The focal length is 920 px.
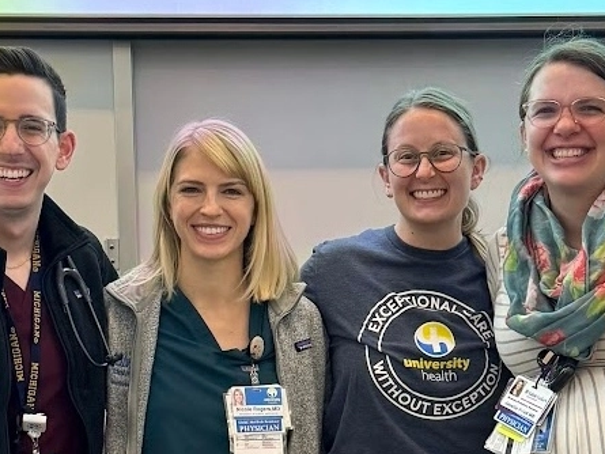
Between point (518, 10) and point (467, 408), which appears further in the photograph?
point (518, 10)

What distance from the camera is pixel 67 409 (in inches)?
68.5

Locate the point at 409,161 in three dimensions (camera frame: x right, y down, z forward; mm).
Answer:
(222, -135, 1864)

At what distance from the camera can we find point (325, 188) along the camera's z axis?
2.54 meters

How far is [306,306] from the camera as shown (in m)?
1.86

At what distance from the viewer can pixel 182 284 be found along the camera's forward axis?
1.86 metres

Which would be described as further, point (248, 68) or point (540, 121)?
point (248, 68)

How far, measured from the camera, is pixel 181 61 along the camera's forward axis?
2527 millimetres

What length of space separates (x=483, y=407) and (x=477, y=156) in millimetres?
538

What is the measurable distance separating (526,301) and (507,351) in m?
0.11

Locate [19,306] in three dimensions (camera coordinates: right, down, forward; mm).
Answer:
(-515, 147, 1754)

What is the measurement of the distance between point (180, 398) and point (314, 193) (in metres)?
0.95

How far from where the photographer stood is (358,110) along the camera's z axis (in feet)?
8.25

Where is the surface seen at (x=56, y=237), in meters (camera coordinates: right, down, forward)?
(-0.47, 0.02, 1.82)

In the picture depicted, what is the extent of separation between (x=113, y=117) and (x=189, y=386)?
1017 mm

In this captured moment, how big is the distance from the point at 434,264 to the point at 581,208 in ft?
1.06

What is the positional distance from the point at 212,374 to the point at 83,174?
988 mm

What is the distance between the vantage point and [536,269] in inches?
67.6

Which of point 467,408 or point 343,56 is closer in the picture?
point 467,408

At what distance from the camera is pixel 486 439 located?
5.72ft

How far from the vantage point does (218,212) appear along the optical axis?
1.81 m
